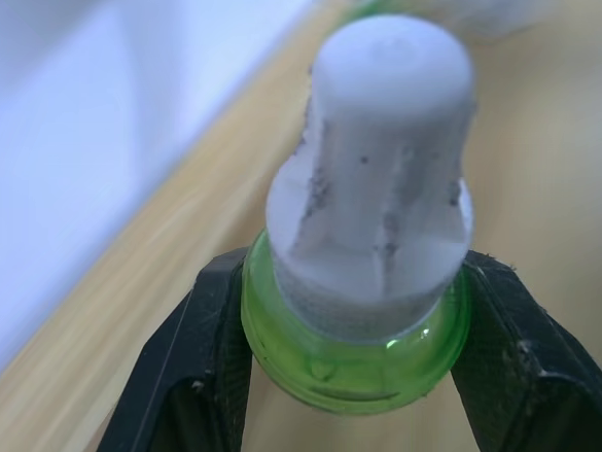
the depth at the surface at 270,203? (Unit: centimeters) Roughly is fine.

About 6 centimeters

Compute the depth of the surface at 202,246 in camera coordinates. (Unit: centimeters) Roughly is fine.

About 22 centimeters

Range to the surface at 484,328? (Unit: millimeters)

About 67 millimeters

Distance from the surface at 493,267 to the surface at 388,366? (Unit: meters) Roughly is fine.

About 0.03 meters

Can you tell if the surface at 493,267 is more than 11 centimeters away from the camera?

No

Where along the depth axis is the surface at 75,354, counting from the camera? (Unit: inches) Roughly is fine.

About 8 inches

